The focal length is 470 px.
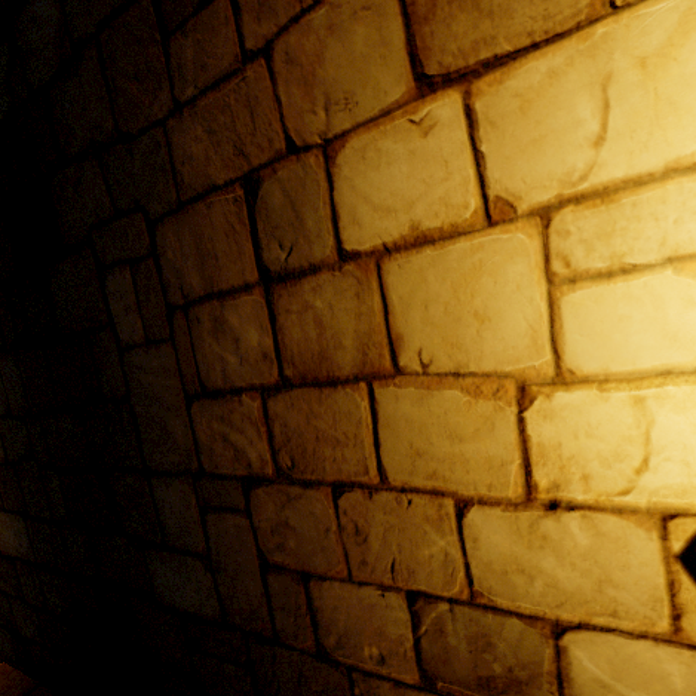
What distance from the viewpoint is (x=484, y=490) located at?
4.00 ft

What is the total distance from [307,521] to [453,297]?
916mm

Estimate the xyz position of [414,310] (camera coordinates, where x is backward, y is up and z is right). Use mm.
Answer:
(-1261, 95, 179)

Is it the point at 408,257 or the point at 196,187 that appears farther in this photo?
the point at 196,187

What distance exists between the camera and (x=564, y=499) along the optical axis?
1.11 metres

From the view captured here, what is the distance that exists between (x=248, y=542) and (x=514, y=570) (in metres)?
1.02

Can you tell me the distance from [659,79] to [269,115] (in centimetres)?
99

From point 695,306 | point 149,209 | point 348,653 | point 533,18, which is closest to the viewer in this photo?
point 695,306

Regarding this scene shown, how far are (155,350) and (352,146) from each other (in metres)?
1.16

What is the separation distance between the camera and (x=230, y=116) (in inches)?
59.8

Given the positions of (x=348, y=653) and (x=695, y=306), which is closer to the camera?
(x=695, y=306)

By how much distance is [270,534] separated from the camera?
172cm

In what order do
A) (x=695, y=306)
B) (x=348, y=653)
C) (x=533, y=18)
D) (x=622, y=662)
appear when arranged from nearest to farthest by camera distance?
(x=695, y=306)
(x=533, y=18)
(x=622, y=662)
(x=348, y=653)

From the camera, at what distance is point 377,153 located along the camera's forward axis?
4.13ft

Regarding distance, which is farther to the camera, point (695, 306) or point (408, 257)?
point (408, 257)

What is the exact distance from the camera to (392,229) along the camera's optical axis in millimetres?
1265

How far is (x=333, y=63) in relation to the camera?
1.29 meters

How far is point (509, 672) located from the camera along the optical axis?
4.12 feet

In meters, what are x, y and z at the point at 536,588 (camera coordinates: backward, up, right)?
(-1.18, -0.62, 0.49)

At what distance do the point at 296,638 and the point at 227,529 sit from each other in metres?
0.49

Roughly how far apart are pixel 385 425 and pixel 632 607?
0.74 m

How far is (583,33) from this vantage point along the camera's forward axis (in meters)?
0.97

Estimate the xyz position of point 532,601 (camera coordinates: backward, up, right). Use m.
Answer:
(-1.19, -0.66, 0.48)
